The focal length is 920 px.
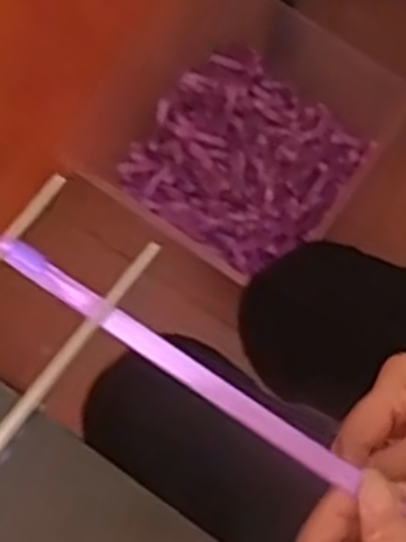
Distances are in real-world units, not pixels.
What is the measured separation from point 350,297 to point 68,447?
0.482 meters

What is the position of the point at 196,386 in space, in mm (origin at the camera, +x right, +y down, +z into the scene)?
(-3, 48, 381)

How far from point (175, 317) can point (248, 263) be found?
113 millimetres

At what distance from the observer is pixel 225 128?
1.167 metres

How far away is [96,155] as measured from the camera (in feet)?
3.885

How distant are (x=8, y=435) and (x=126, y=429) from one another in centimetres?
27.8

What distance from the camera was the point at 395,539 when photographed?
367mm

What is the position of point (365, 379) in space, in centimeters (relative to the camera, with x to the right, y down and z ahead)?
(14.4, 9.5, 79.9)

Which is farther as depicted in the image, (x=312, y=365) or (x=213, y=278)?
(x=213, y=278)

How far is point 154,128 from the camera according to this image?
1.216 metres

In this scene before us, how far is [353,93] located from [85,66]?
12.94 inches

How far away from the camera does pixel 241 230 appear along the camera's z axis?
1.128 meters

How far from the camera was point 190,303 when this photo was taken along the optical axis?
3.781ft

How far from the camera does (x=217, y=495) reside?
626mm

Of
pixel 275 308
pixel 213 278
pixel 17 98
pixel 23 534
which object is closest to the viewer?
pixel 23 534

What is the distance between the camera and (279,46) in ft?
4.006

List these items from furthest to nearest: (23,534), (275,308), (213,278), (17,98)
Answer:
(213,278)
(17,98)
(275,308)
(23,534)

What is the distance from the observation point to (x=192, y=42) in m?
1.206

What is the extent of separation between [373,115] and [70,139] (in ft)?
1.222

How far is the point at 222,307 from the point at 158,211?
142 mm

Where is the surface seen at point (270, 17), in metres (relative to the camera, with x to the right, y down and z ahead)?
(0.088, -0.314, 1.196)

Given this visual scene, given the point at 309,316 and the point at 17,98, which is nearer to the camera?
the point at 309,316
